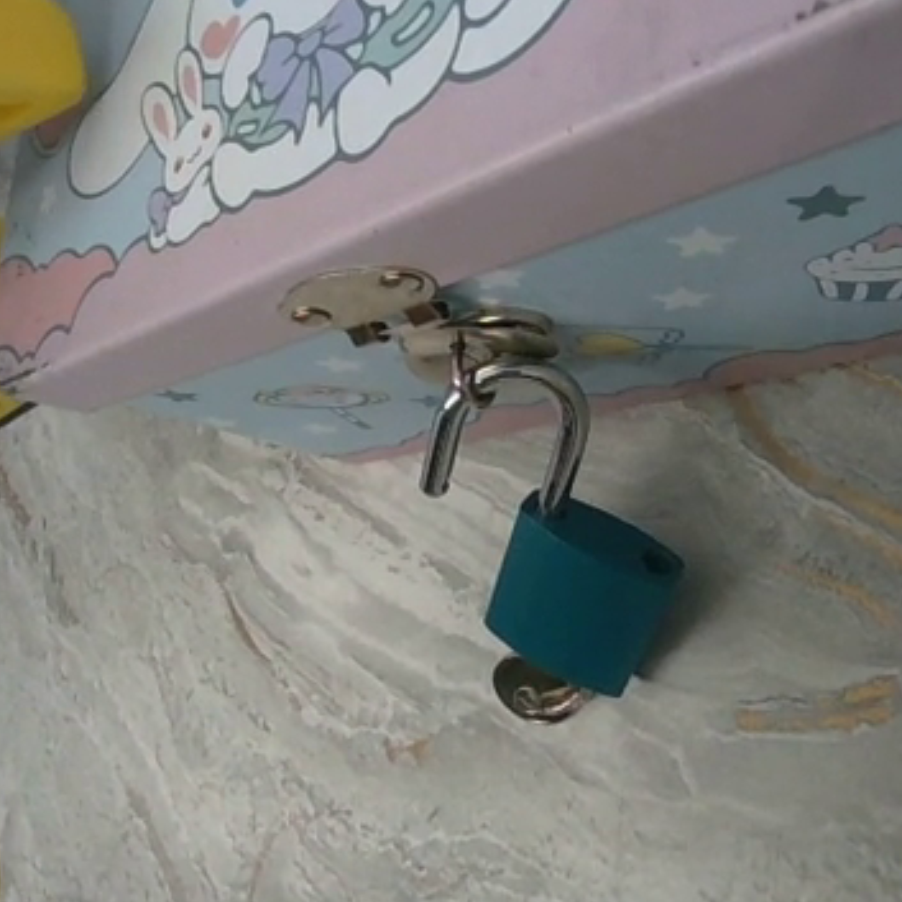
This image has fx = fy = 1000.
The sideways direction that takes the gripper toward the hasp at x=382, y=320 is left.
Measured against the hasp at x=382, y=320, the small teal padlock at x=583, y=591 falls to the right in the image.
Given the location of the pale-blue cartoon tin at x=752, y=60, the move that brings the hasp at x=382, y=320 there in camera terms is 3.2 cm to the right, 1.4 cm up and 4.7 cm back.
